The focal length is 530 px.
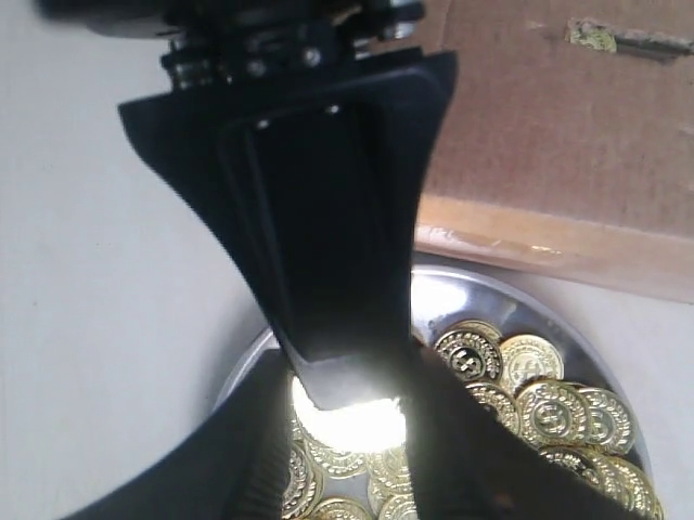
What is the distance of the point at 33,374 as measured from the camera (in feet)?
0.889

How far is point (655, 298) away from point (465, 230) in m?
0.133

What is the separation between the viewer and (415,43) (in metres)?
0.185

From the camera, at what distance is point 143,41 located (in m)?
0.302

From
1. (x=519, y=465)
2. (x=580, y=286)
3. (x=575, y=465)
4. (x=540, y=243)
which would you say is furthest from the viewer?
(x=580, y=286)

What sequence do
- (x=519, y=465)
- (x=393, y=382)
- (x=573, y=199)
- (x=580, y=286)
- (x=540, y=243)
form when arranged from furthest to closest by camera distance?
(x=580, y=286) > (x=540, y=243) > (x=573, y=199) > (x=393, y=382) > (x=519, y=465)

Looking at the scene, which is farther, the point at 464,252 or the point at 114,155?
the point at 114,155

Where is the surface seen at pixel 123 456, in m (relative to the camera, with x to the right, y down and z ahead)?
(-0.108, 0.106, 0.263)

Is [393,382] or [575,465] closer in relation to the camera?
[393,382]

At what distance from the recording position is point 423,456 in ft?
0.317

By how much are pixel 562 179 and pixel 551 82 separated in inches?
1.33

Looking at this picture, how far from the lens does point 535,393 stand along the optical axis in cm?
25.5

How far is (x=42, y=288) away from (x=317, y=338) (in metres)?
0.234

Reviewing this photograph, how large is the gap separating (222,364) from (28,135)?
164 mm

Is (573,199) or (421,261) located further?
(421,261)

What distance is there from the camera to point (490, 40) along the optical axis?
0.605 ft

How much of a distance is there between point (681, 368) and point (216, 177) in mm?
272

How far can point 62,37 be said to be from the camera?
30.4cm

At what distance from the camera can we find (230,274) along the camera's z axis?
278 mm

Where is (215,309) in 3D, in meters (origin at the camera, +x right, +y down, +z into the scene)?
(-0.067, 0.036, 0.275)

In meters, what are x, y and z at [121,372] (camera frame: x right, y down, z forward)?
(-0.112, 0.067, 0.270)

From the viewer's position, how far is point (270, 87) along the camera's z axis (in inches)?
2.86

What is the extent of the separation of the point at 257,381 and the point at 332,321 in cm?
1.7
